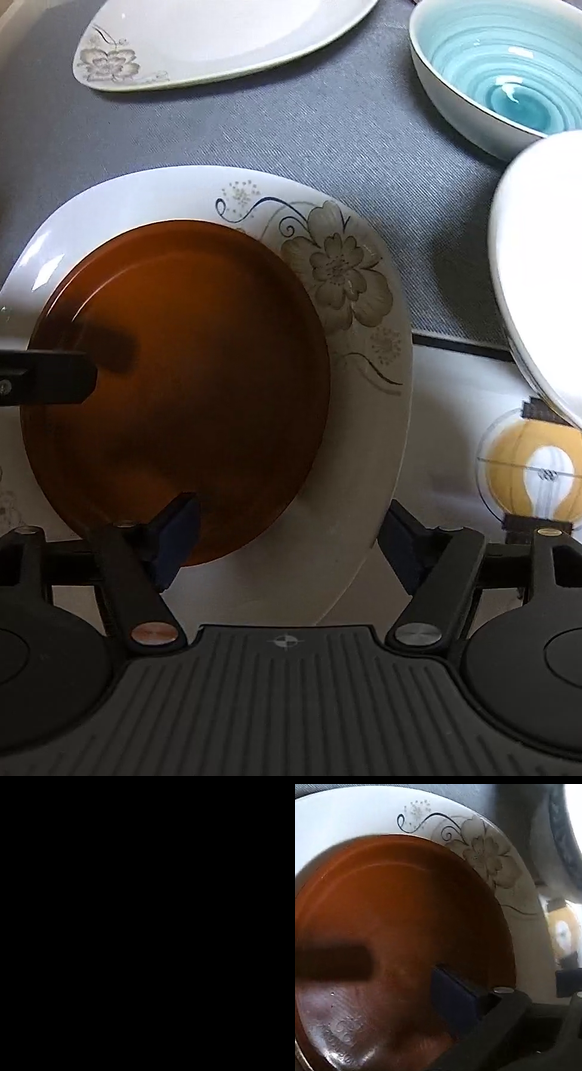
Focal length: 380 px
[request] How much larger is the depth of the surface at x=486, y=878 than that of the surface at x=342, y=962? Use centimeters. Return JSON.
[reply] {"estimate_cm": 5.4}
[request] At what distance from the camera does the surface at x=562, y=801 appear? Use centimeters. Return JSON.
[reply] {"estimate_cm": 24.8}
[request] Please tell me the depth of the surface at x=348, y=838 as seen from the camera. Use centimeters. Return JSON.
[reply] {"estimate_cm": 17.1}
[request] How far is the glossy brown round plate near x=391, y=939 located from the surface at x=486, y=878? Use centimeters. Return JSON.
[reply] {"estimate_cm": 7.2}
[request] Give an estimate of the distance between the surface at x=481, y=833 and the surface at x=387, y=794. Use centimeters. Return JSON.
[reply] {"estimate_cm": 6.4}
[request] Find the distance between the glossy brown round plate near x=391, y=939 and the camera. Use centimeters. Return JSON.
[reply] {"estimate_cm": 18.3}
